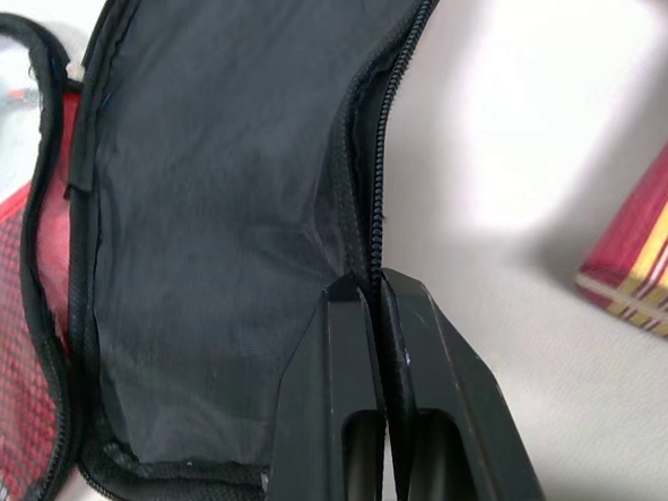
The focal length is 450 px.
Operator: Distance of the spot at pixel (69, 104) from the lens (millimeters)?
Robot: 187 mm
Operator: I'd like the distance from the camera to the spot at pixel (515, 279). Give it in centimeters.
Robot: 11.9 cm
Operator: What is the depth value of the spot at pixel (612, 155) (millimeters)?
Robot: 124 mm
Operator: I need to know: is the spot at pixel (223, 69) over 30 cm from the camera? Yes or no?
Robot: no
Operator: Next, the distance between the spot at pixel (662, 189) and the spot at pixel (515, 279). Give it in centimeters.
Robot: 3.8 cm
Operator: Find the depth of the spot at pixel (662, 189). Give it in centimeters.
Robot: 9.6 cm
